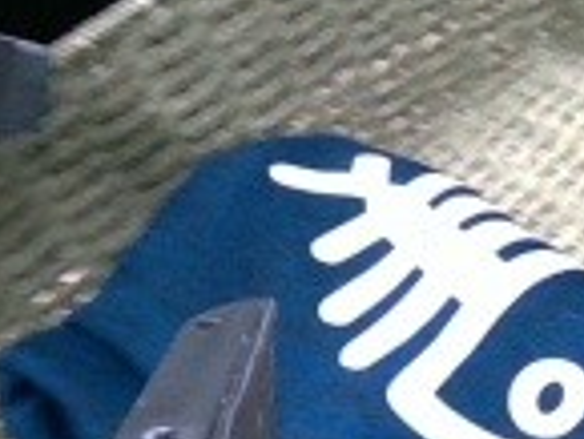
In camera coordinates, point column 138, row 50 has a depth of 30.5 cm.
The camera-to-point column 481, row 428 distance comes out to 21.6 cm.
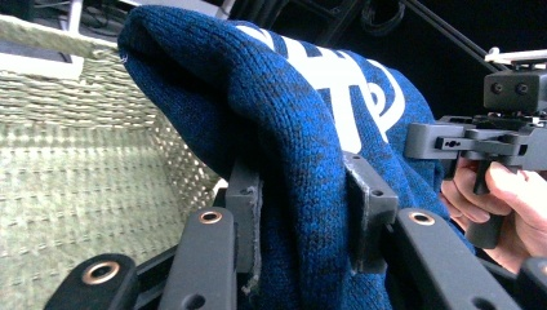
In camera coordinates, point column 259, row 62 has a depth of 8.2 cm.
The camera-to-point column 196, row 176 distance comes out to 29.5 cm.
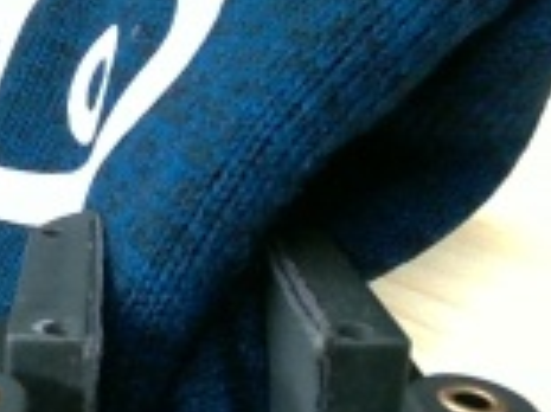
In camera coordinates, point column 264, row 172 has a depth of 8.7 cm.
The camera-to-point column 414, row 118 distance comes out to 10.3 cm.
